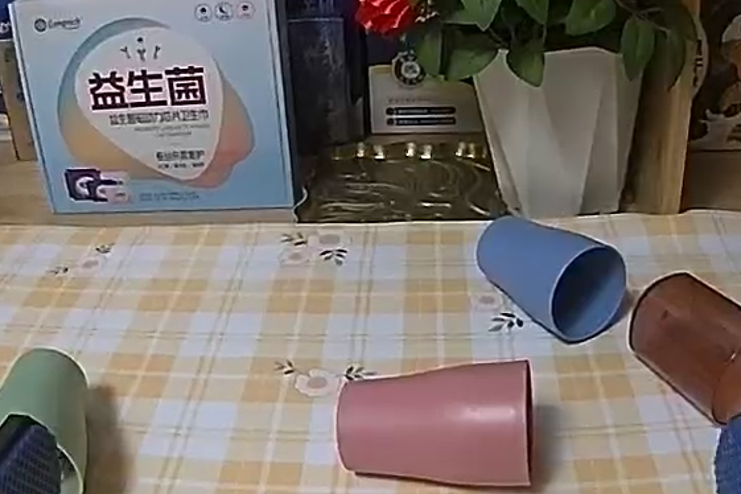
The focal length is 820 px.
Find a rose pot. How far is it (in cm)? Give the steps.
Location: (560, 136)
Edges: (488, 141), (633, 126)
Size in pixels = √((633 − 488)² + (141 − 126)²) = 146 px
Physical size ≈ 13.3 cm
Depth = focal length × physical size / size in pixels = 820 × 13.3 / 146 = 74.7 cm
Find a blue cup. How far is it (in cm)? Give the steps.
Location: (583, 292)
Edges: (522, 309), (583, 235)
Size in pixels = √((583 − 522)² + (309 − 235)²) = 96 px
Physical size ≈ 6.7 cm
Depth = focal length × physical size / size in pixels = 820 × 6.7 / 96 = 57.2 cm
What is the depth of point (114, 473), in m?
0.45
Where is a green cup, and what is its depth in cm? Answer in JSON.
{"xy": [46, 387], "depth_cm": 44.1}
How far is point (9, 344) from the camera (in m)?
0.57
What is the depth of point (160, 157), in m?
0.80
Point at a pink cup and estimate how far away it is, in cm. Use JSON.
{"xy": [457, 423], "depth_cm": 41.3}
